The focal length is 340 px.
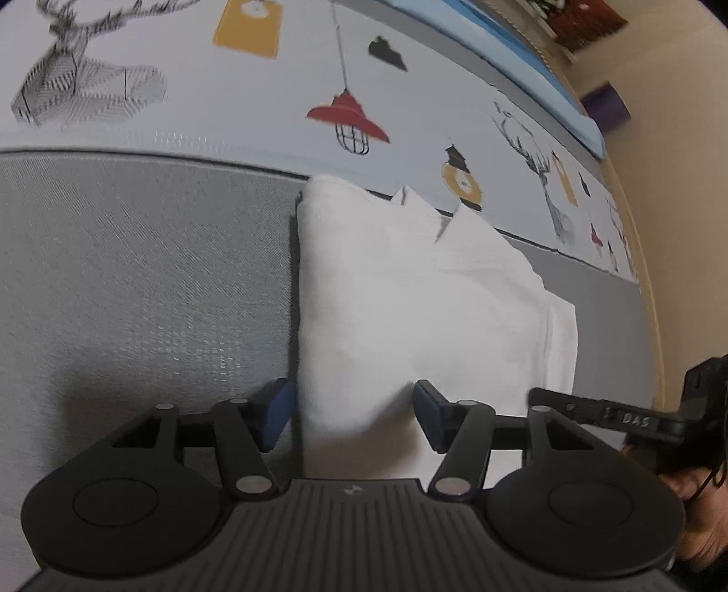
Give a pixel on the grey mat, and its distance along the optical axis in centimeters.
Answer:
[137, 283], 14.6 centimeters

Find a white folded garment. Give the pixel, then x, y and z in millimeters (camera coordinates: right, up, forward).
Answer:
[410,296], at (30, 5, 184)

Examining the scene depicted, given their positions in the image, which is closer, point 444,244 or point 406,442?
point 406,442

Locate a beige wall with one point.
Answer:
[674,182]

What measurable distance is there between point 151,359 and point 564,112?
1042 millimetres

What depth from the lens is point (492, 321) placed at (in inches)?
7.99

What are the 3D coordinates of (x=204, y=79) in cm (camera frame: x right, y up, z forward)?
(-11.1, 16.6, 18.9)

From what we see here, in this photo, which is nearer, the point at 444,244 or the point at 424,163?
the point at 444,244

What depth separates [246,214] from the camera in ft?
0.615

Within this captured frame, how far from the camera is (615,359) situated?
500 millimetres

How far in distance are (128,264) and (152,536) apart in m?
0.145

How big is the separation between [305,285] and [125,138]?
0.148 m

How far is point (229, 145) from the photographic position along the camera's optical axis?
19.1 centimetres

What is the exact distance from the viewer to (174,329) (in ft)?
0.496

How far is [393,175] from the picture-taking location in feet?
0.874

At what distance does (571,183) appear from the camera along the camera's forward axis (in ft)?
1.904

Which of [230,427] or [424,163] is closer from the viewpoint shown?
[230,427]

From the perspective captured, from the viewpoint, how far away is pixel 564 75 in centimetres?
110.1

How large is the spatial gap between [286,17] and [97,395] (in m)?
0.370

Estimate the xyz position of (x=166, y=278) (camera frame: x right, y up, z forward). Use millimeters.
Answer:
(-97, 14, 155)
